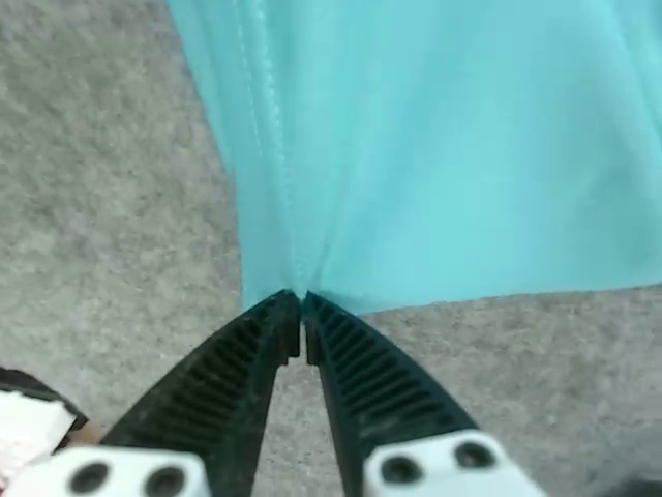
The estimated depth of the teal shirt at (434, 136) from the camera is four inches.
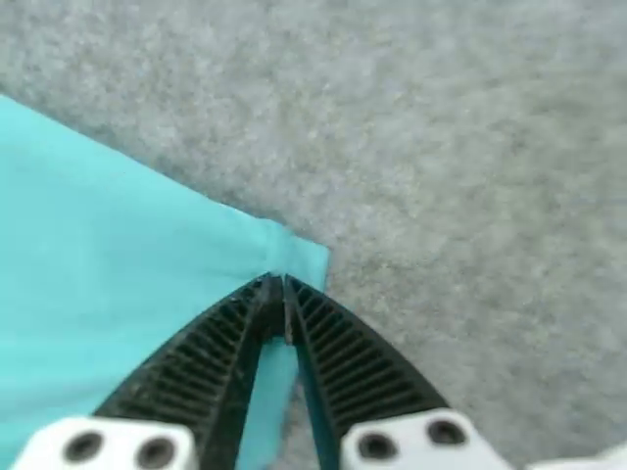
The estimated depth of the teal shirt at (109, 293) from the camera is five inches.
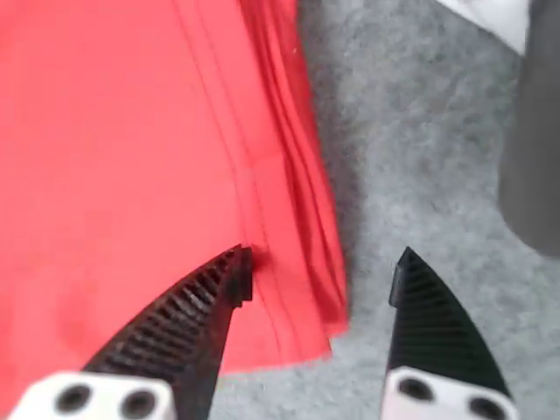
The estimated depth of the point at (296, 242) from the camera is five inches.
